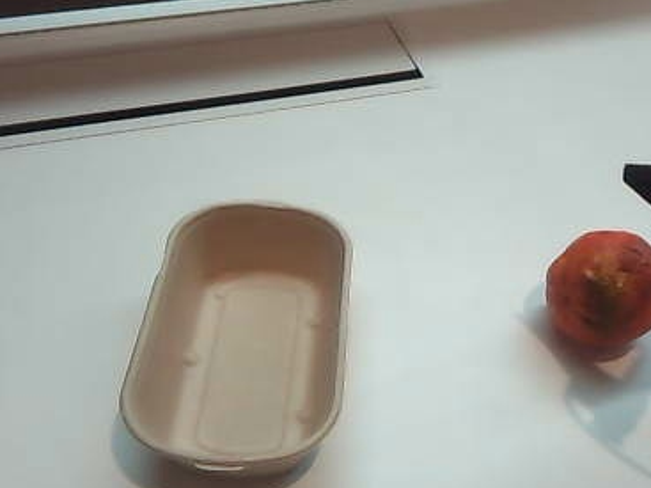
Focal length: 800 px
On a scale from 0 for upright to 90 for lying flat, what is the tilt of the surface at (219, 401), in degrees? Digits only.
89
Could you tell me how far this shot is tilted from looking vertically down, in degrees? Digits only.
44
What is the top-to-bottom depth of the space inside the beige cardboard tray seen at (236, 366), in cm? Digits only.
4.9
